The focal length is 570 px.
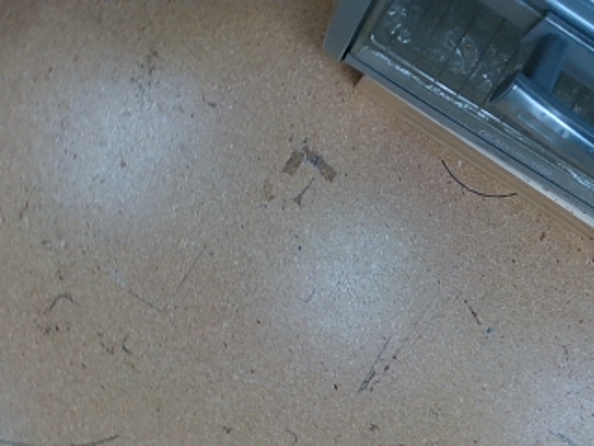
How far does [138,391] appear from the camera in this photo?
0.525 meters

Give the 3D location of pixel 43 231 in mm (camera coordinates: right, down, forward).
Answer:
(-234, 10, 509)

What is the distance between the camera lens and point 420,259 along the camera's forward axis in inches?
20.88

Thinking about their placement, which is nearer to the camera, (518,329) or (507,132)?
(507,132)

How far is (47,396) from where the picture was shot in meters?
0.521

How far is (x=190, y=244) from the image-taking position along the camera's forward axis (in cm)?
51.8

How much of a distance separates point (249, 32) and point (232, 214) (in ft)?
0.533

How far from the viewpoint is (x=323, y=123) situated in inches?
20.30

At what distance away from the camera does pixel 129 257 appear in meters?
0.515

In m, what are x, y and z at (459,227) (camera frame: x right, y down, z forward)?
(0.143, 0.007, 0.530)

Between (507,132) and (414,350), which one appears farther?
(414,350)

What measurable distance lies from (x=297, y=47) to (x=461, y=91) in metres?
0.159

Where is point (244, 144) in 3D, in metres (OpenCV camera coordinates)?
(-0.056, -0.069, 0.513)

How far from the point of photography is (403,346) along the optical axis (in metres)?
0.536

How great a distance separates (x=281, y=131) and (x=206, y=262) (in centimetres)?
13.8

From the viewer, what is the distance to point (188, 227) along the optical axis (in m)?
0.516

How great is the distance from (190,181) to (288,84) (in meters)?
0.124

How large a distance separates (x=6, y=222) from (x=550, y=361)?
20.34 inches

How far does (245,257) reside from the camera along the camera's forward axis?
0.521 metres

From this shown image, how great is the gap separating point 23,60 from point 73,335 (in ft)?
0.809
